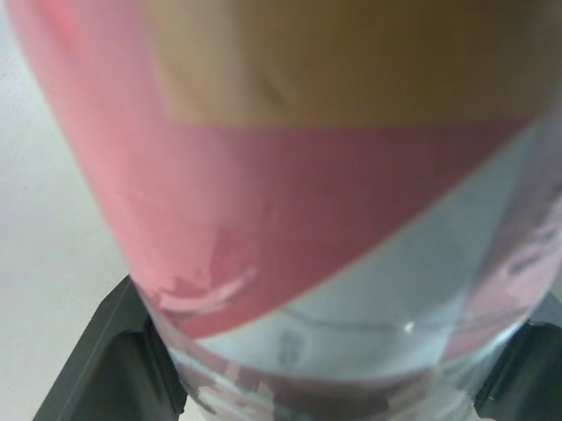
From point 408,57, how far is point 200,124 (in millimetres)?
63

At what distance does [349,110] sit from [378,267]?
45 millimetres

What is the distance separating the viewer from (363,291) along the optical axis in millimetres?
90

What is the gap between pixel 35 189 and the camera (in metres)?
0.102

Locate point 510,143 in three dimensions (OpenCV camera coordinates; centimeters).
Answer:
(6.7, -1.9, 9.9)

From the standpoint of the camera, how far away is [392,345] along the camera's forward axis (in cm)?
8.1

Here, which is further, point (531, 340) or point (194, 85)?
point (194, 85)

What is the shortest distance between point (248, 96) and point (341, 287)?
2.28 inches

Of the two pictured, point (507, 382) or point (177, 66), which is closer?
point (507, 382)

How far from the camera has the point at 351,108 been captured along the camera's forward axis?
9.9 cm

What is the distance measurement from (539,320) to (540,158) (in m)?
0.054

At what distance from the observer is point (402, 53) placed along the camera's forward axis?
100 mm

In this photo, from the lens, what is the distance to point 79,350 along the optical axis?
0.202 ft

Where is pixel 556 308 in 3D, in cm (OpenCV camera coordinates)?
(4.8, 1.7, 5.9)

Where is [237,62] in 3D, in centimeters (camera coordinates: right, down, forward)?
(-1.2, -4.2, 9.7)

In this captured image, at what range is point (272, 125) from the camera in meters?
0.098

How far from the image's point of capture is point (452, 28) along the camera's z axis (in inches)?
3.84

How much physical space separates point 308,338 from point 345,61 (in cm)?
7.5

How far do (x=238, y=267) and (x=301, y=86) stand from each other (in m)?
0.053

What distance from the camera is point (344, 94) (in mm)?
99
